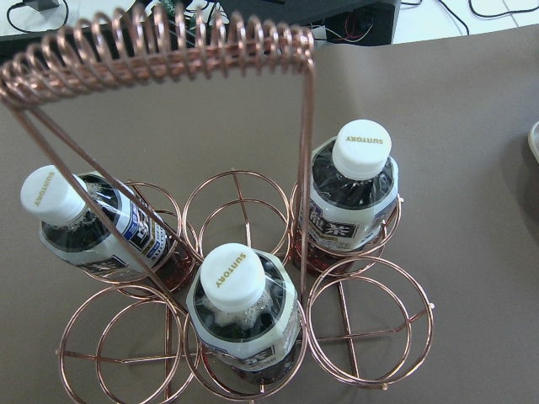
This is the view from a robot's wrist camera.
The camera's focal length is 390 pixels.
Quick check: the cap at column 362, row 147 wider than 14 mm?
[A] Yes [B] No
Answer: [A] Yes
Need depth of the cap at column 362, row 147 from the camera.
[A] 219 mm [B] 27 mm [C] 110 mm [D] 55 mm
Answer: [A] 219 mm
